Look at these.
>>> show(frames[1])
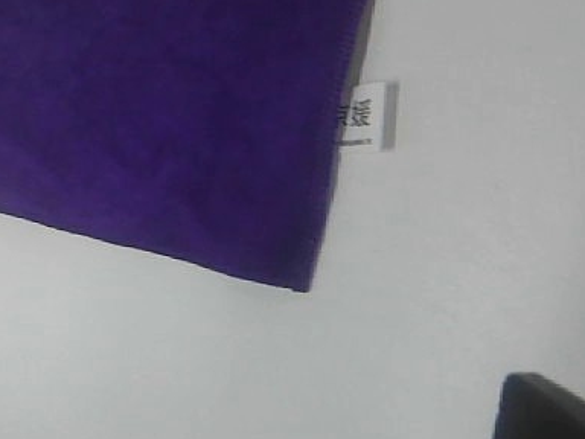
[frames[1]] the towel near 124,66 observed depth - 32.9 centimeters
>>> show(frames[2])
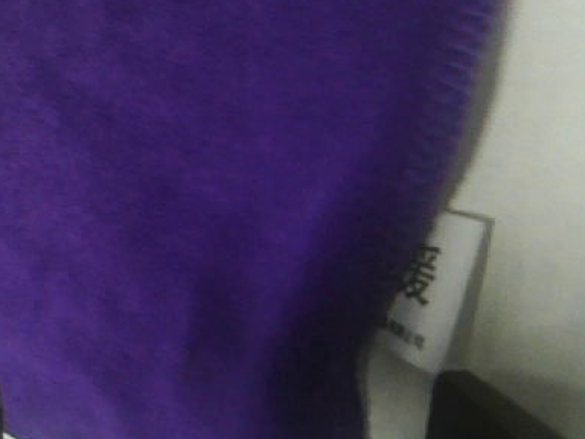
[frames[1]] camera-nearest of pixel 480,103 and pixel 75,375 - pixel 480,103
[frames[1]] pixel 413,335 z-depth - 25.7 centimeters
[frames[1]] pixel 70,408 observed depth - 34.3 centimeters
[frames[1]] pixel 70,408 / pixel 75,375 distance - 1.5 centimeters
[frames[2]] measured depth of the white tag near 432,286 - 11.4 centimeters
